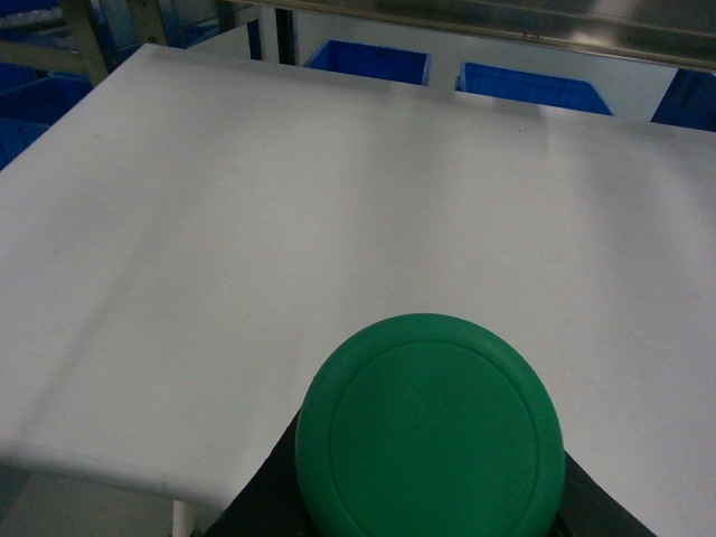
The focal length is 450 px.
What's the depth to the surface at (483, 177)? Answer in centimeters.
=> approximately 44.9 cm
Find the depth of the surface at (132, 212). Answer in centimeters.
=> approximately 38.5 cm
How far away does the surface at (558, 247) sit from the point where this was shot? Answer in centimeters.
=> approximately 39.2 cm
From this vantage point, how far off is the surface at (123, 365)? Answer in centimeters.
=> approximately 28.9 cm
Please report the distance between the lens and the surface at (577, 285). Answer in centimeters.
=> approximately 36.4 cm
Looking at this photo, what's the depth of the surface at (426, 197)? Answer in centimeters.
=> approximately 42.3 cm
Give me the depth of the surface at (633, 388). Answer in centimeters.
=> approximately 30.4 cm
